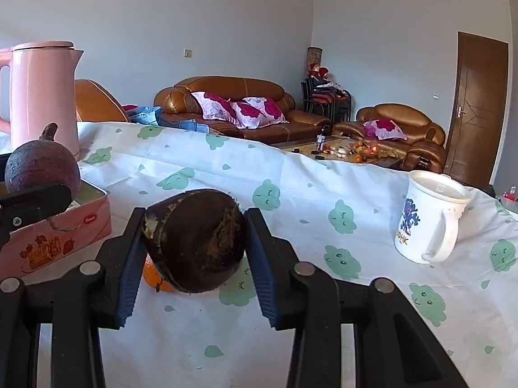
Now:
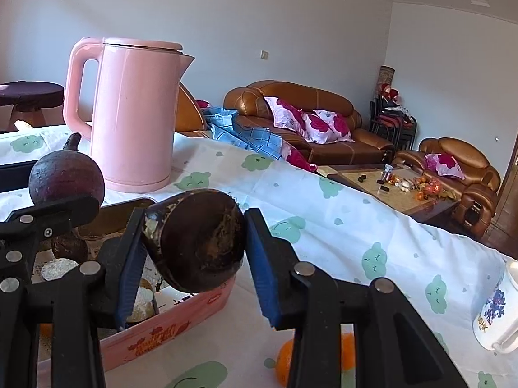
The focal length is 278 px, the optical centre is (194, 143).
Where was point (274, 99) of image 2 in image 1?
[201, 94]
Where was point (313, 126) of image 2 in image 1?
[244, 113]
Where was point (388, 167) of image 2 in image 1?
[320, 137]
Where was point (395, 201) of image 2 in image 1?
hidden
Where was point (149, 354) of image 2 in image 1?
[43, 268]
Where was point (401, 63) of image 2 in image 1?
[328, 41]
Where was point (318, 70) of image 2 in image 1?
[244, 60]
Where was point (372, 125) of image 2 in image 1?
[306, 104]
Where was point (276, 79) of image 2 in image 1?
[202, 74]
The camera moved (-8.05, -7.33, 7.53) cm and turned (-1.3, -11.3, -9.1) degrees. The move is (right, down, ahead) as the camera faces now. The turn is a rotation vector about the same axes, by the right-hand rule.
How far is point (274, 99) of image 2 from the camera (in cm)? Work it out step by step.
In image 1: (201, 94)
Lens distortion: small
With the camera's turn undone = (201, 94) rotated by (1.3, 11.3, 9.1) degrees = (265, 92)
Disparity in x = 265 - 274 = -9 px, too small to triangulate
Estimated depth ~ 256.2 cm
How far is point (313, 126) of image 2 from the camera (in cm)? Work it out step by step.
In image 1: (244, 113)
Lens distortion: too large to triangulate
Estimated depth ~ 252.2 cm
